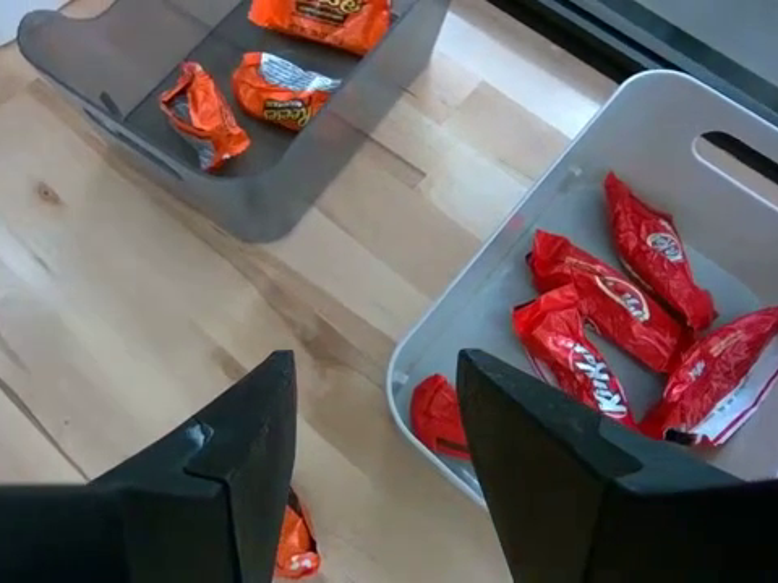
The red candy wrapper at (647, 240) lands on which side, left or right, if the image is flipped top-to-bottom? right
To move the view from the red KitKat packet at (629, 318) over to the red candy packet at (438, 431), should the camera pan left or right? left
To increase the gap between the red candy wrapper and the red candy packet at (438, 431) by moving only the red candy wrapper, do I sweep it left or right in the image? right
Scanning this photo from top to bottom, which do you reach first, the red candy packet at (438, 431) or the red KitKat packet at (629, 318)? the red KitKat packet
